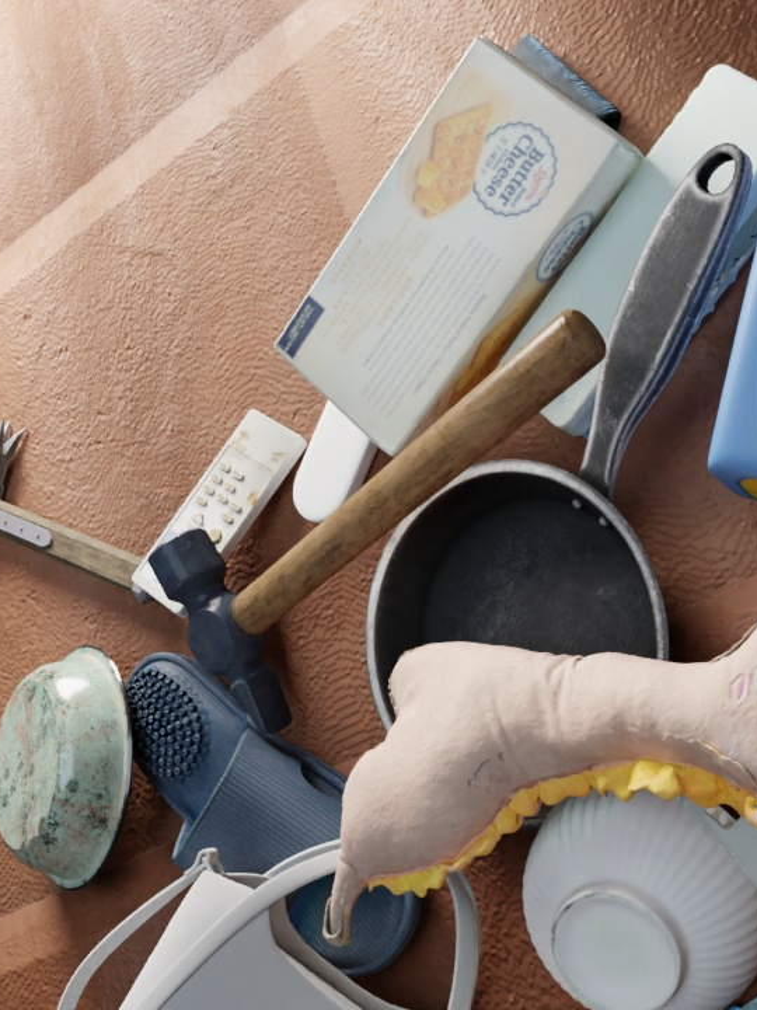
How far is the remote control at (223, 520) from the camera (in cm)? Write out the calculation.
Opposite edges: (281, 425), (155, 601)
Real size across the line of sight ≈ 13.8 cm
Size in the image = √((281 − 155)² + (601 − 425)²) = 216 px
Focal length ≈ 1290 px
Distance = focal length × real size ÷ size in the image = 1290 × 13.8 ÷ 216 = 82.4 cm
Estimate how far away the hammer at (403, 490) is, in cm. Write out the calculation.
Opposite edges: (581, 314), (241, 709)
Real size across the line of sight ≈ 27.7 cm
Size in the image = √((581 − 241)² + (709 − 314)²) = 521 px
Distance = focal length × real size ÷ size in the image = 1290 × 27.7 ÷ 521 = 68.6 cm
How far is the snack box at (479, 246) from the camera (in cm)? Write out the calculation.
Opposite edges: (562, 92), (339, 411)
Real size across the line of sight ≈ 21.5 cm
Size in the image = √((562 − 339)² + (411 − 92)²) = 389 px
Distance = focal length × real size ÷ size in the image = 1290 × 21.5 ÷ 389 = 71.3 cm
